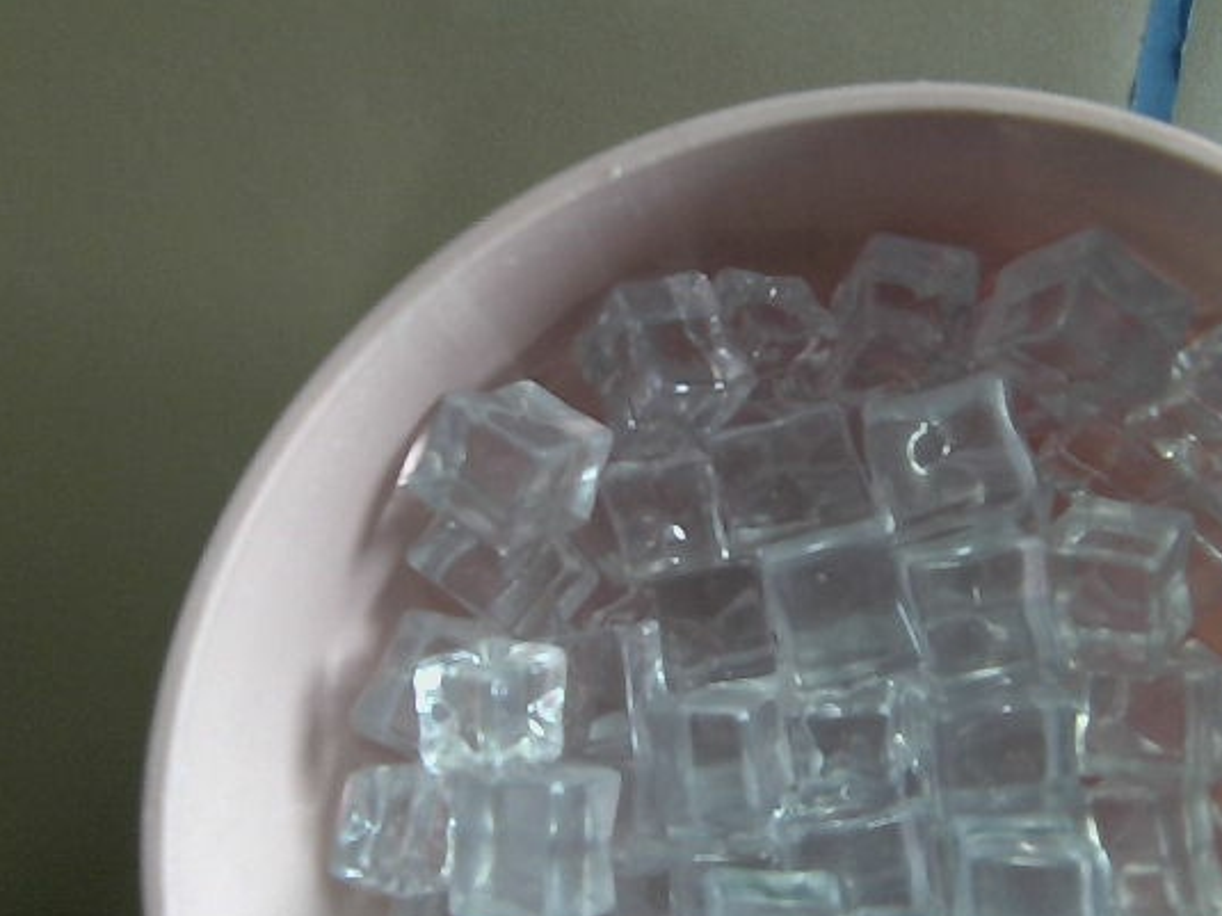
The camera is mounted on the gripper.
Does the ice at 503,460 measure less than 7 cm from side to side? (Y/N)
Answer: Y
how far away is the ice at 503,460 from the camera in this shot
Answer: Roughly 17.0 cm
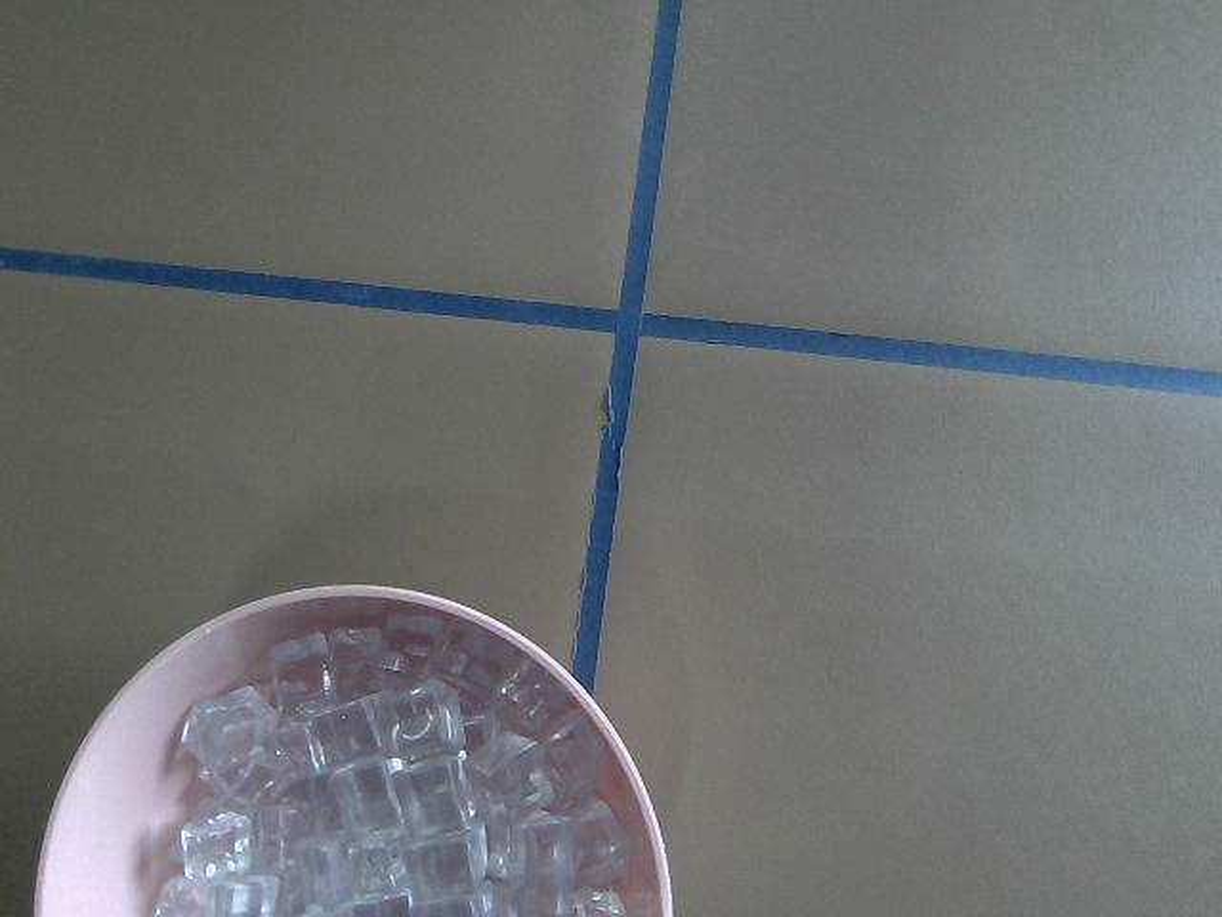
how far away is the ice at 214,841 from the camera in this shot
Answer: Roughly 31.1 cm
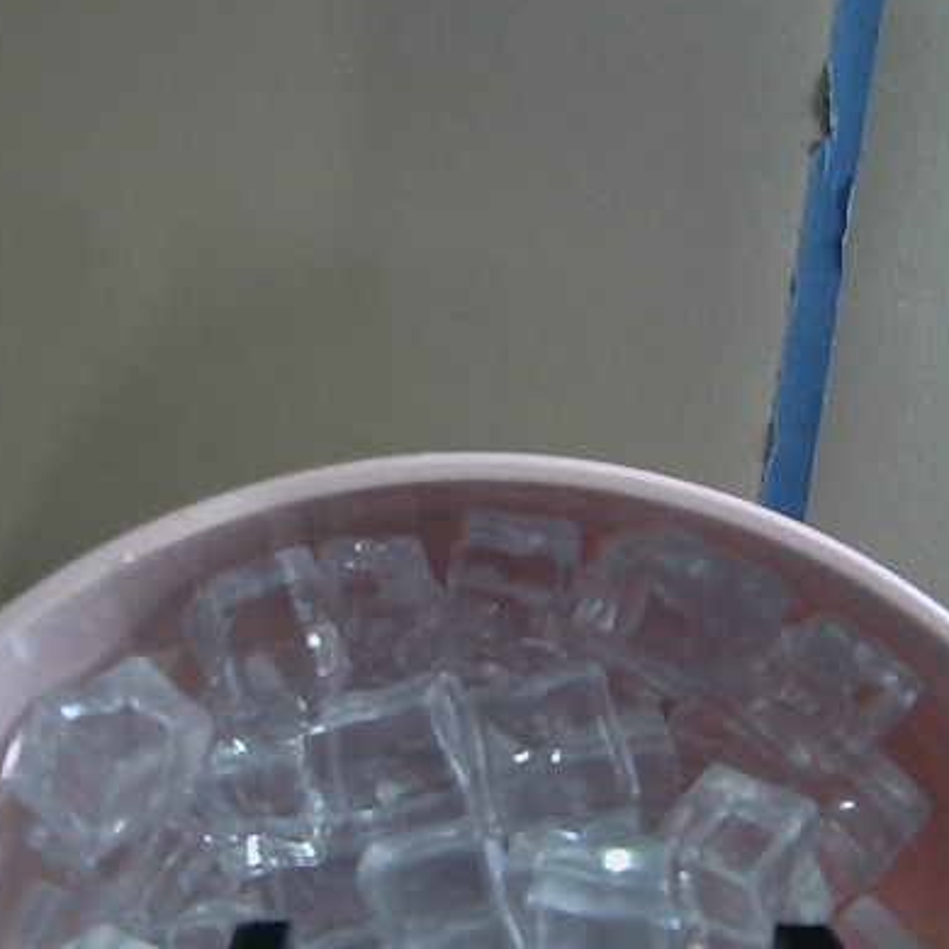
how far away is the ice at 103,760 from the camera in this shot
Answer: Roughly 18.3 cm
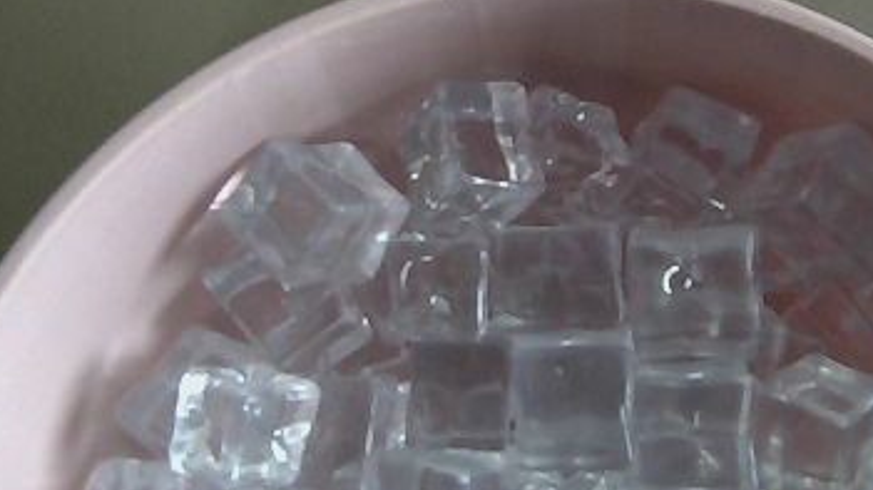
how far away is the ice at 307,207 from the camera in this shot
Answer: Roughly 20.9 cm
